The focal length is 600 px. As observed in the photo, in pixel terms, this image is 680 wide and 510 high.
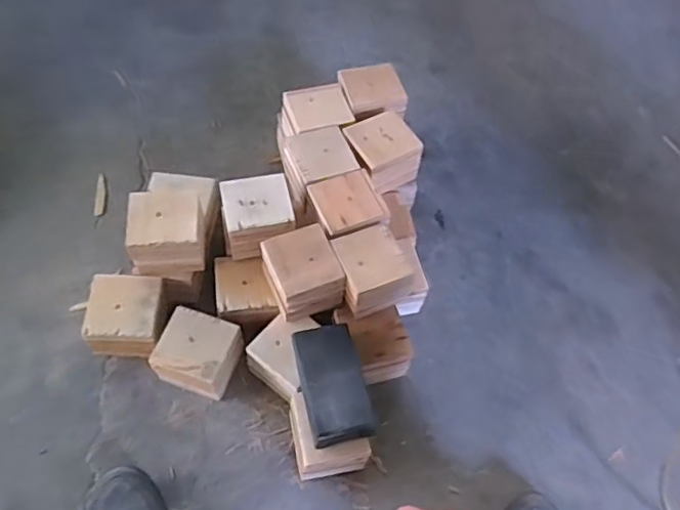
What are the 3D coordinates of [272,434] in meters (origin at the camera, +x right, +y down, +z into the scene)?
(-0.091, 0.243, 0.815)

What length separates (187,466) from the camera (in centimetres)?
79.1

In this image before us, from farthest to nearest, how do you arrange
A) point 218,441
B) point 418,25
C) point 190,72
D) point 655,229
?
point 418,25, point 190,72, point 655,229, point 218,441

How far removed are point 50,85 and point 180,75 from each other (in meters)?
0.243

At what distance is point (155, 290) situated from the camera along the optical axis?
33.36 inches

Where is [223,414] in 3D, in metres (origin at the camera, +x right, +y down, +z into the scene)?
(-0.161, 0.220, 0.832)

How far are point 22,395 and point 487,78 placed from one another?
1038mm

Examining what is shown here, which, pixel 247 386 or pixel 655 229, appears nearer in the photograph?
pixel 247 386

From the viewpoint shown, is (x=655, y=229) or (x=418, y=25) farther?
(x=418, y=25)

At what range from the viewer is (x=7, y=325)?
0.887m

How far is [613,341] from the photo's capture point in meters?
0.929

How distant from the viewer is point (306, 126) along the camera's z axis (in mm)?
936

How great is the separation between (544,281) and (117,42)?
0.951 meters

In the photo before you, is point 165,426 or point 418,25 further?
point 418,25

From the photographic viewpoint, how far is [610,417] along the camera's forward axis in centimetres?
86.2

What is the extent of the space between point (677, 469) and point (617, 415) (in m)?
0.099

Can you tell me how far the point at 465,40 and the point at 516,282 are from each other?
601 millimetres

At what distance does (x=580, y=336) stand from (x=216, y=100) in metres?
0.778

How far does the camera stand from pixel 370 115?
94.6 centimetres

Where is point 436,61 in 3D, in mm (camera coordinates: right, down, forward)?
(203, -406, 1265)

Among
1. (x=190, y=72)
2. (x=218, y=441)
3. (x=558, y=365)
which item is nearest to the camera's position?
(x=218, y=441)

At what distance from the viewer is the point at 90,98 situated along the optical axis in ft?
3.784

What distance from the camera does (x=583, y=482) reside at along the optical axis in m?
0.804
